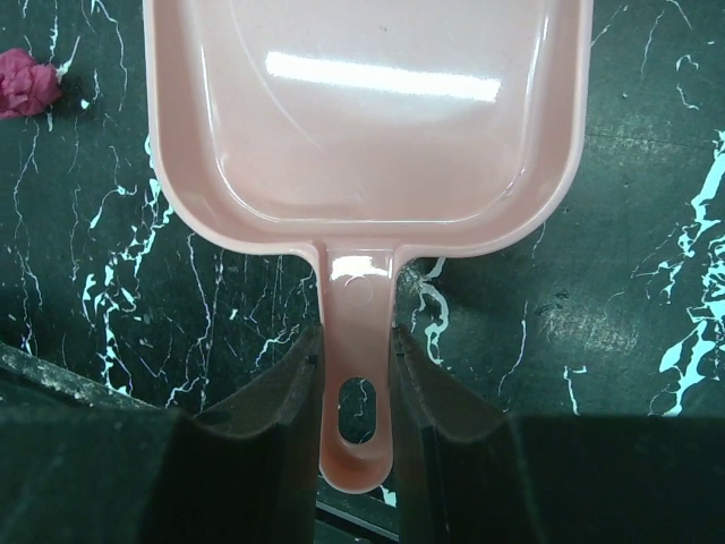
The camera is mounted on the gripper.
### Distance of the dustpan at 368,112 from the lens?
Close to 15.8 centimeters.

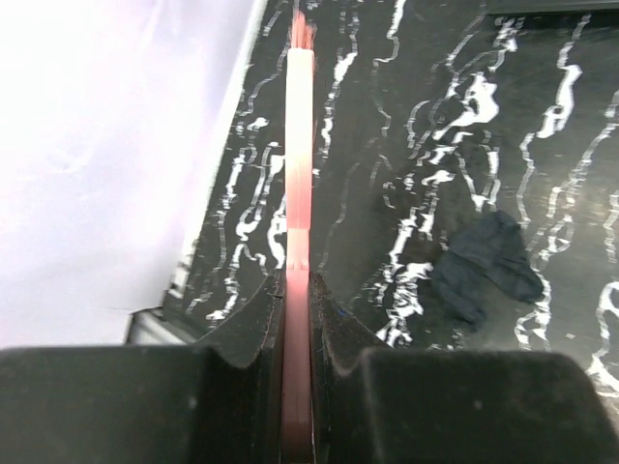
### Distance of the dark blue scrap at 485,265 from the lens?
Close to 28.7 centimeters.

